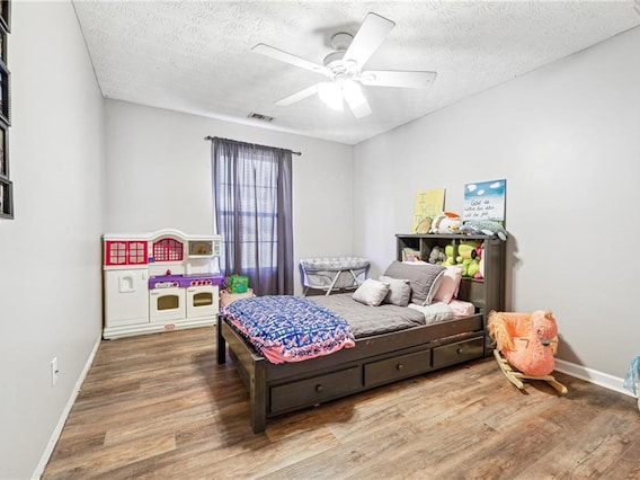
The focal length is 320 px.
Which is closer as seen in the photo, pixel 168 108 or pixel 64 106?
pixel 64 106

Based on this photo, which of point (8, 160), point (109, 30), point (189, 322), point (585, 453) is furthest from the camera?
point (189, 322)

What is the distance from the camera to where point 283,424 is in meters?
1.98

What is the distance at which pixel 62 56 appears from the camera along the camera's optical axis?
2.05 metres

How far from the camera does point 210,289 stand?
13.5 ft

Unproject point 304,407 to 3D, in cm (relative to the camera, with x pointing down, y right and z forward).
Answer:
(110, -9, 209)

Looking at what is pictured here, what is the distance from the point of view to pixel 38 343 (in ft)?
5.20

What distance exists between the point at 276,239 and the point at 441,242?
91.8 inches

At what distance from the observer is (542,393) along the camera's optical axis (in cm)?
228

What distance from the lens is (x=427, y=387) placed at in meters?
2.42

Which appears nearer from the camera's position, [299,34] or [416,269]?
[299,34]

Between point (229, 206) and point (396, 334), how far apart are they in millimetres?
2955

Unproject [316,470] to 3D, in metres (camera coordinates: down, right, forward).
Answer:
(1.14, -0.01, 1.59)

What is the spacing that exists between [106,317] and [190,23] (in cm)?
302

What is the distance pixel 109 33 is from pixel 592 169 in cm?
396

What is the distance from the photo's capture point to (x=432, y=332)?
261 centimetres

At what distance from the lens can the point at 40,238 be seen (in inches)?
63.5

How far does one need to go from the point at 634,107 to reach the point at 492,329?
198 centimetres

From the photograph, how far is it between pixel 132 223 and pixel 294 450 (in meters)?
3.40

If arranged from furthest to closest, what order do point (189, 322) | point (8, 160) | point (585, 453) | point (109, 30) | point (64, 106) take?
point (189, 322)
point (109, 30)
point (64, 106)
point (585, 453)
point (8, 160)

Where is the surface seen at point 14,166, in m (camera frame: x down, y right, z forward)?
(-0.30, -1.23, 1.35)

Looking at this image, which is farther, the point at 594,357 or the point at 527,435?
the point at 594,357

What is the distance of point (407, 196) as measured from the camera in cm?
427
